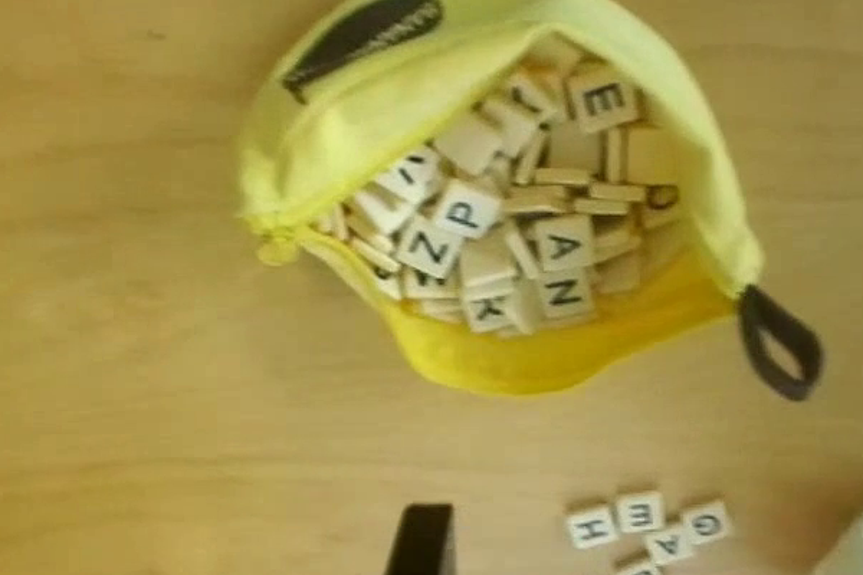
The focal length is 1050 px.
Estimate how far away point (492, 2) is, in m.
0.314
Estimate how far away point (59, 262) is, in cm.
38.2
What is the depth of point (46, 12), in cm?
33.4
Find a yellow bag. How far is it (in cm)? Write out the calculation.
Position in the image: (414, 49)
Edge pixels: (241, 171), (737, 180)
Size in pixels = sqrt((737 - 241)^2 + (180 - 171)^2) = 496 px
Physical size ≈ 14.8 cm
Depth = focal length * physical size / size in pixels = 1050 * 14.8 / 496 = 31.3 cm
